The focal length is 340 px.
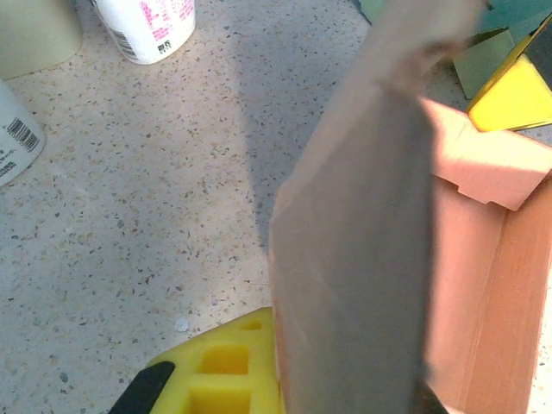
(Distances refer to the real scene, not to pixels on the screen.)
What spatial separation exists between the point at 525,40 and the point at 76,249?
11.00 inches

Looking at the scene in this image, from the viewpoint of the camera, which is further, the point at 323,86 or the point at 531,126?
the point at 323,86

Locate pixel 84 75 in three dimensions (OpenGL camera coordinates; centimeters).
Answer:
(-13.7, 9.4, -23.9)

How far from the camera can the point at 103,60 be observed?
0.244 meters

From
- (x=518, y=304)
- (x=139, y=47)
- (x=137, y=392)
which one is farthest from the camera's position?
(x=139, y=47)

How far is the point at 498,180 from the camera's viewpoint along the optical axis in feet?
0.644

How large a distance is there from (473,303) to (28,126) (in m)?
0.281

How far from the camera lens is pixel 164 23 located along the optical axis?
0.219 m

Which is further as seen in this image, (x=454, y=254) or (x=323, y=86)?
(x=323, y=86)

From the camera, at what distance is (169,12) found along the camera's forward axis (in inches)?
8.53

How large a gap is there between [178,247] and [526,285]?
191 millimetres

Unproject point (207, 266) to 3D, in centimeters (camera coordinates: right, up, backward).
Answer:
(-4.0, -3.6, -19.7)

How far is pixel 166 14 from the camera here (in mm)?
215

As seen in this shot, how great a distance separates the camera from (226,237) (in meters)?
0.204

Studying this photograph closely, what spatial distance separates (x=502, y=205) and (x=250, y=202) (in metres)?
0.160

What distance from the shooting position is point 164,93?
23.7cm

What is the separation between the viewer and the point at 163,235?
7.96 inches

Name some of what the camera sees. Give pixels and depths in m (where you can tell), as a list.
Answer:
- table (130, 198): 0.209 m
- paper box (354, 241)
